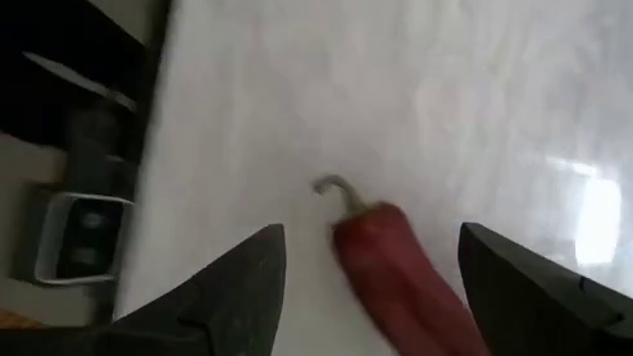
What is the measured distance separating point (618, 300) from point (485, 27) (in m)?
0.161

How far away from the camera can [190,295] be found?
69 mm

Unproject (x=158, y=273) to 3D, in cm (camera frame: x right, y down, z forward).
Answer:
(-8.9, 5.4, 23.7)

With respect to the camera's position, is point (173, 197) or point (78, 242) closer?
point (78, 242)

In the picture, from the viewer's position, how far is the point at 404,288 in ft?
0.517

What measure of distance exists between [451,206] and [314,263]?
7.2 centimetres

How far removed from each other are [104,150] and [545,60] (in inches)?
8.89

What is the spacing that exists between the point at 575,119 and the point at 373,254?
0.356 ft

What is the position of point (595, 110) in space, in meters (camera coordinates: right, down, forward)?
(0.122, -0.029, 0.174)

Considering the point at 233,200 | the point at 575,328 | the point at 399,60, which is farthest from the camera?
the point at 233,200

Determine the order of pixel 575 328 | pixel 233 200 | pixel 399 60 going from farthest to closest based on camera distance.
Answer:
1. pixel 233 200
2. pixel 399 60
3. pixel 575 328

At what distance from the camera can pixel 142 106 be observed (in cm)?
24.9

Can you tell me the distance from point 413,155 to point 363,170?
2.5 centimetres

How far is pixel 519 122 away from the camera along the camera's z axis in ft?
0.602

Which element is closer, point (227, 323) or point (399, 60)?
point (227, 323)

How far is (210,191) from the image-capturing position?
9.09 inches

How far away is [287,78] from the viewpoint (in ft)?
0.731

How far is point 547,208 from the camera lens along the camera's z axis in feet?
0.578

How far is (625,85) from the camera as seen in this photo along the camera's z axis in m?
0.171

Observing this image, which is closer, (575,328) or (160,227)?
(575,328)

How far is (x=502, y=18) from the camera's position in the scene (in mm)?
190

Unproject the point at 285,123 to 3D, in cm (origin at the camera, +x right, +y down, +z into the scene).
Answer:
(-1.6, -2.9, 22.1)

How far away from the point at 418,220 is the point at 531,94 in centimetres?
7.7
